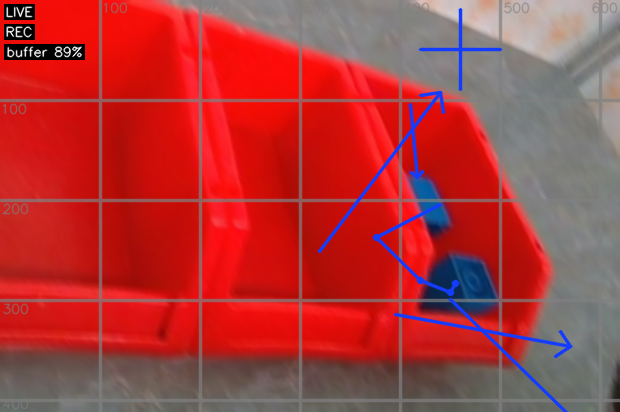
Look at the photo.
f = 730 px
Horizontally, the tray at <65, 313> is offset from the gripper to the left.
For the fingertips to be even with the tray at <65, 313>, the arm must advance 15.8 cm.
